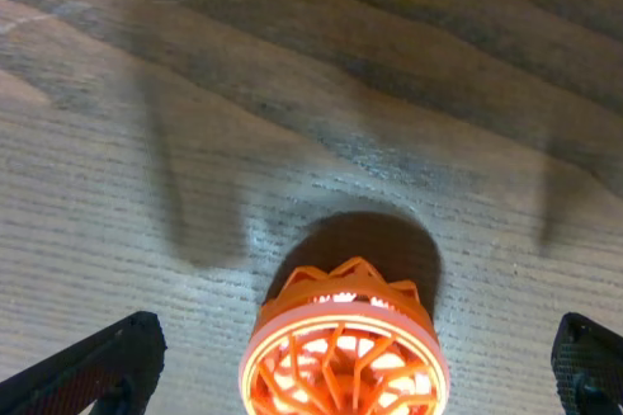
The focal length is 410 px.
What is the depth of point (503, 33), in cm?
9.0
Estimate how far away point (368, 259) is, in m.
0.11
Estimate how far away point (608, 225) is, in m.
0.11
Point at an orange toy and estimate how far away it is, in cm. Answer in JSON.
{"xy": [347, 349], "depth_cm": 9.3}
